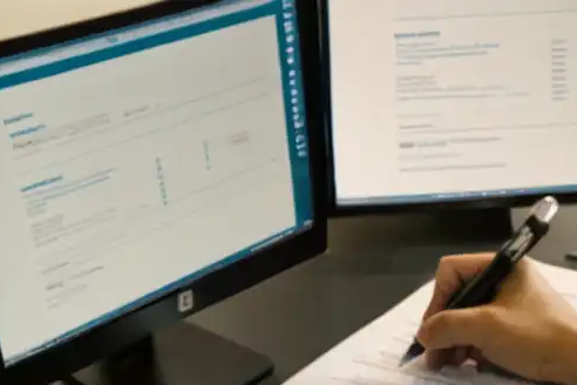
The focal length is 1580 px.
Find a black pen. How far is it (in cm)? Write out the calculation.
Position in the image: (499, 265)
Endpoints: (402, 365), (557, 202)
Apparent size = sqrt((557 - 402)**2 + (365 - 202)**2) = 225 px
True size ~ 15.5 cm
Distance from the camera = focal length * true size / apparent size = 1580 * 15.5 / 225 = 108.8 cm
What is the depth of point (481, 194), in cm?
123.7
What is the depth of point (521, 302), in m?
1.063
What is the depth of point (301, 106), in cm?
111.1
